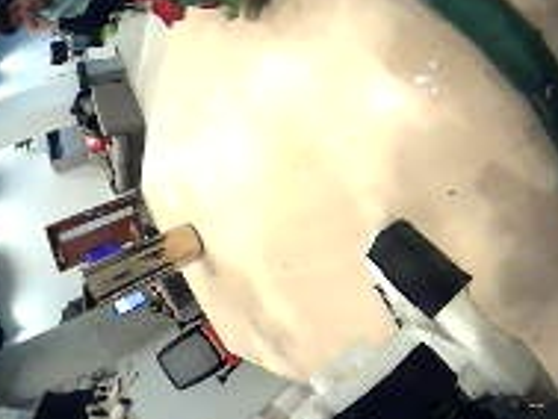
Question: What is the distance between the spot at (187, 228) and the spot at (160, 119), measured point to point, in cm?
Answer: 26.6 centimeters

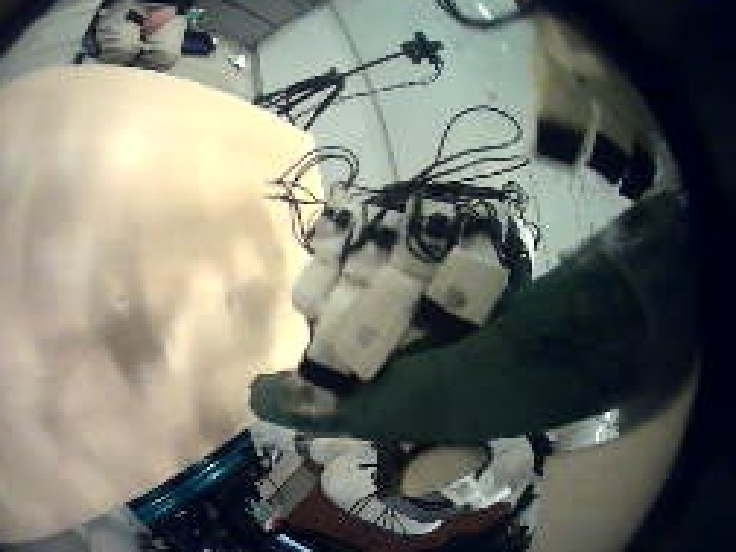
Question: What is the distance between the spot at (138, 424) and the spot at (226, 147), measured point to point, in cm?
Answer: 56.2 centimeters

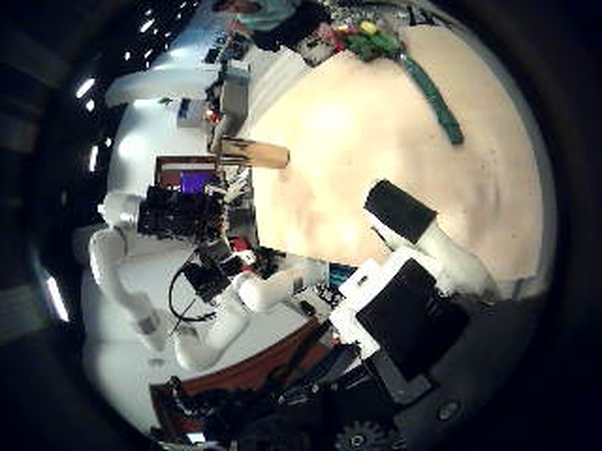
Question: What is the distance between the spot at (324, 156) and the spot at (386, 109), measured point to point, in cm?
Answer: 24.0 centimeters

